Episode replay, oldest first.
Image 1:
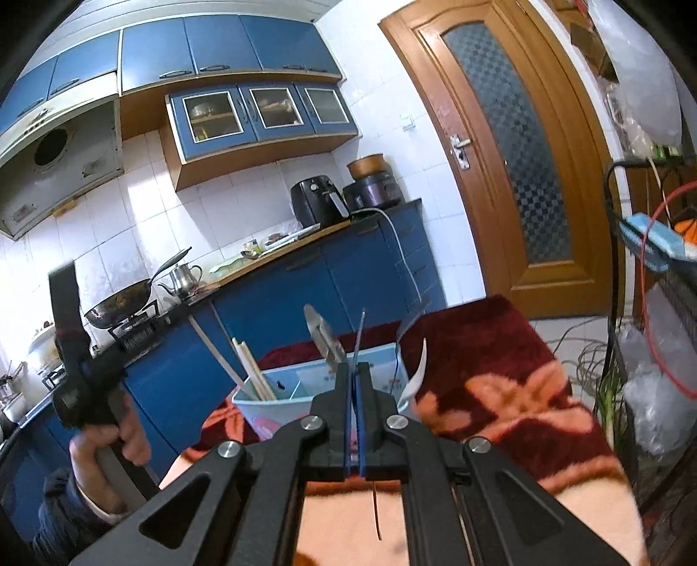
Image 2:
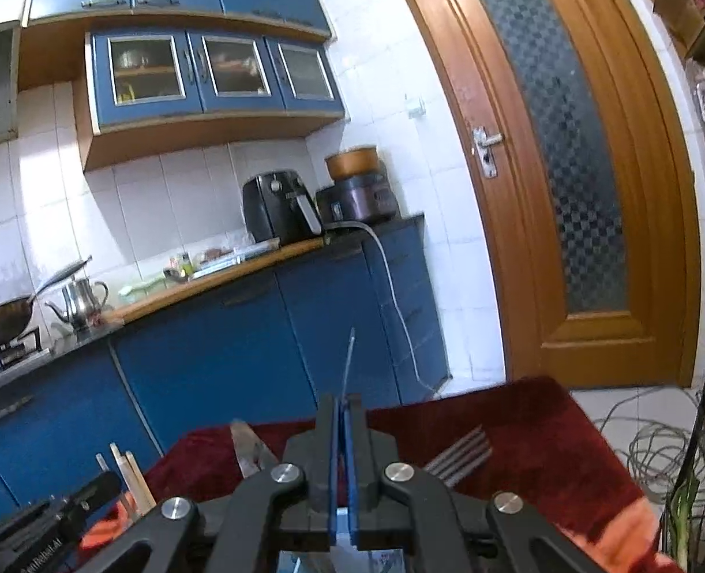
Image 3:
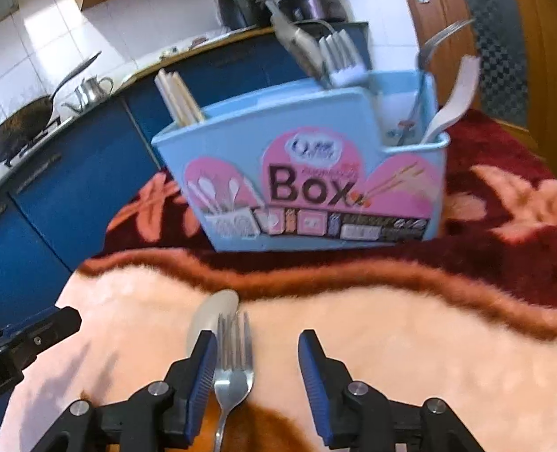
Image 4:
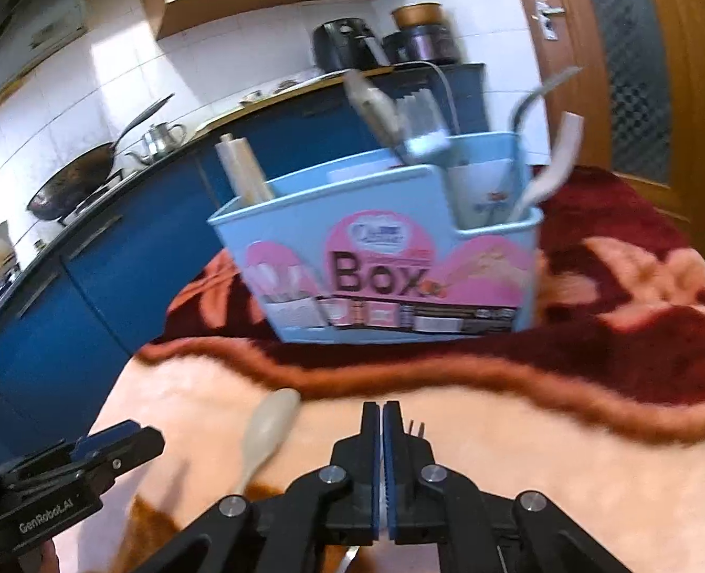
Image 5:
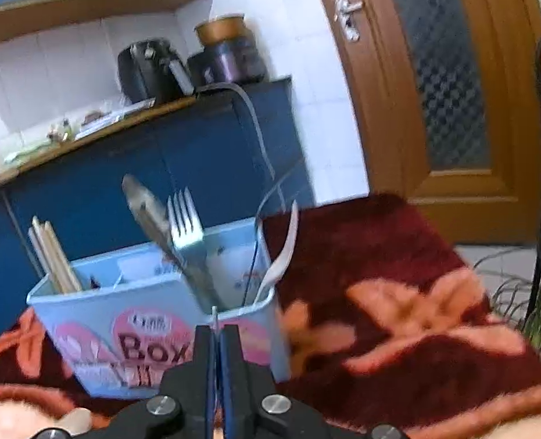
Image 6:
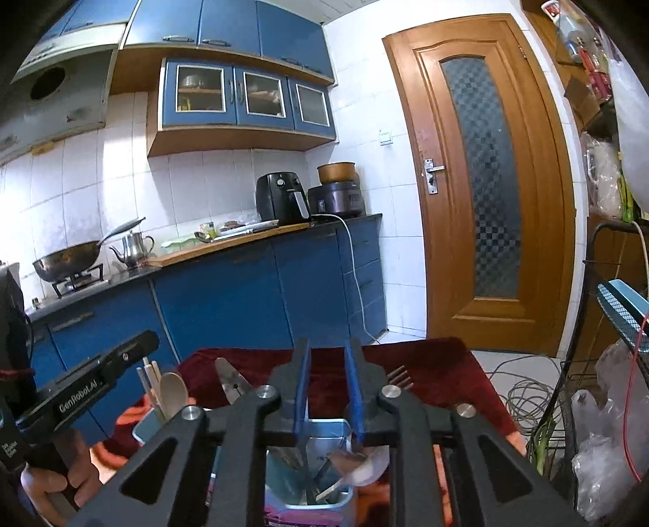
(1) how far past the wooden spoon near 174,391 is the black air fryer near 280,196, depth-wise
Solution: 0.932 meters
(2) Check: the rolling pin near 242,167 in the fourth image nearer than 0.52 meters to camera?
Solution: yes
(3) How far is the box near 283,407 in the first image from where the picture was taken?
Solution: 0.237 meters
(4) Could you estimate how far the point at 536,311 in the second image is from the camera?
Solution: 1.195 meters
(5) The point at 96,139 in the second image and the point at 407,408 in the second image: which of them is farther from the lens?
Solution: the point at 96,139 in the second image
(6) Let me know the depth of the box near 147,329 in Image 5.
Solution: 0.222 meters
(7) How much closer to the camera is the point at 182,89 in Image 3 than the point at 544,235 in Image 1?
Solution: 0.808 meters
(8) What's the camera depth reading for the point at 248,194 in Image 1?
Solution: 1.307 meters
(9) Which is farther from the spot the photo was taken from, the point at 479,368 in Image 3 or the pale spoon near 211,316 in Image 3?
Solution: the pale spoon near 211,316 in Image 3
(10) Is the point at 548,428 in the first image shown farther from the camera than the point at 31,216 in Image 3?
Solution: no
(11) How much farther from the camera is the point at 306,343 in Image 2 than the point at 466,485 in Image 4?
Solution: 0.923 meters
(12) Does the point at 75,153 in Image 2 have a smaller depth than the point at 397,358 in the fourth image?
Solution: no
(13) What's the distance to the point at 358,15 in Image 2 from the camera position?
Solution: 1.266 meters
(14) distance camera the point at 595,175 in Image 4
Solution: 0.316 meters
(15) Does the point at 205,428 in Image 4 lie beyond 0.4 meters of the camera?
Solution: no
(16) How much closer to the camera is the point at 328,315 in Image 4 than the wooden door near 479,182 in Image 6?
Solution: 0.749 meters
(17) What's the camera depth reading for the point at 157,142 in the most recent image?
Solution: 0.769 meters
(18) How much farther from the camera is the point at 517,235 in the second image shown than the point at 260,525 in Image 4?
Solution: 1.094 meters
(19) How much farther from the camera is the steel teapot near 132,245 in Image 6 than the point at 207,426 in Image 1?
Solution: 0.423 meters
